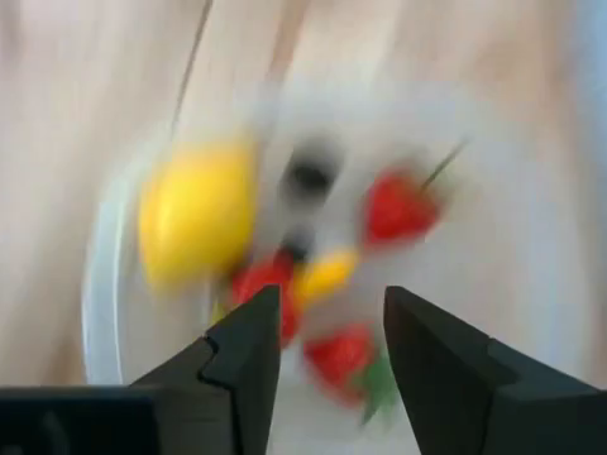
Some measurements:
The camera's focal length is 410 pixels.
### Would a robot that believes the dark berry is further left than the yellow lemon in this view be mistaken?
(1) yes
(2) no
1

### With the camera turning leftward, would whatever is at the centre of the current view leave the shot later or earlier than the yellow lemon?
(1) later
(2) earlier
2

